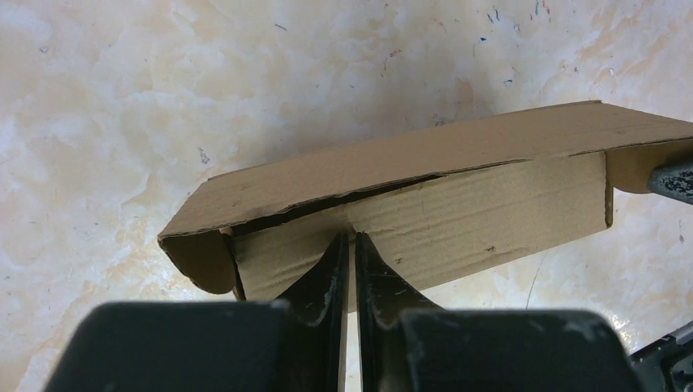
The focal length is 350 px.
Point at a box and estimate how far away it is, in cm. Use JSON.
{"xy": [470, 193], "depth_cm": 15.5}
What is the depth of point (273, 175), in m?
0.145
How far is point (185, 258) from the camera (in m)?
0.118
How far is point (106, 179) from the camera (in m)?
0.209
